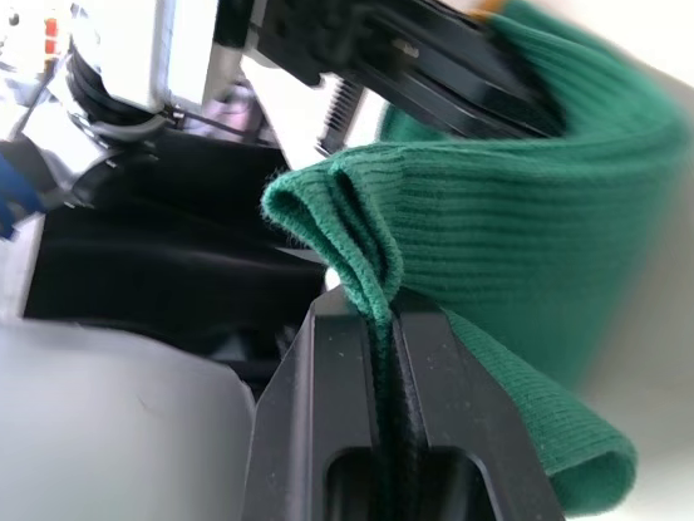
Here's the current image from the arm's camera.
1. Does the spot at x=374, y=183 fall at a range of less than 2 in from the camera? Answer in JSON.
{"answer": false}
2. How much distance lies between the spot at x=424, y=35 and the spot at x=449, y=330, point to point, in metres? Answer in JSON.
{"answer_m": 0.11}
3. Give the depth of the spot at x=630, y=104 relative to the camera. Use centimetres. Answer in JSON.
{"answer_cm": 13}
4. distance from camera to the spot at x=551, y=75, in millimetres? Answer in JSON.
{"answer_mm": 144}
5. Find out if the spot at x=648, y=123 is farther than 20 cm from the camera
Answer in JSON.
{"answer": false}
